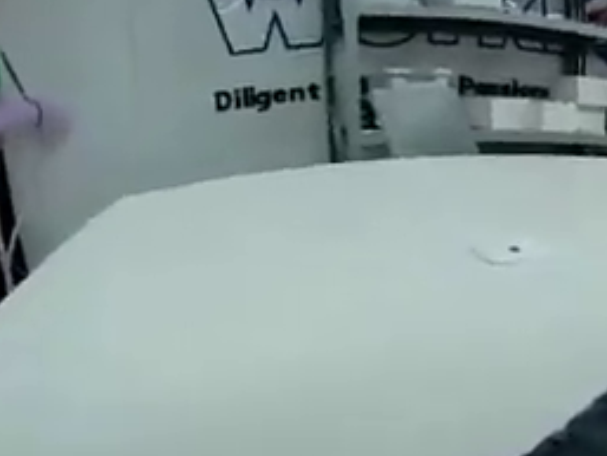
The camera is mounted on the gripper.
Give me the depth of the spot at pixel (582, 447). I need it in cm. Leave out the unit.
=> 14.0
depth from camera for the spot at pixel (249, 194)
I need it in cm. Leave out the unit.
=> 80.5
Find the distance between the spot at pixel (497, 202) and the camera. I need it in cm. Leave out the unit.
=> 61.6
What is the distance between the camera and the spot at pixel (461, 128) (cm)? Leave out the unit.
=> 157.3
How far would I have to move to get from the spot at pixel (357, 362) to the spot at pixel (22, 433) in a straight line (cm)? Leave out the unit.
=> 20.4
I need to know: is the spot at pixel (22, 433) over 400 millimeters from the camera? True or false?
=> false
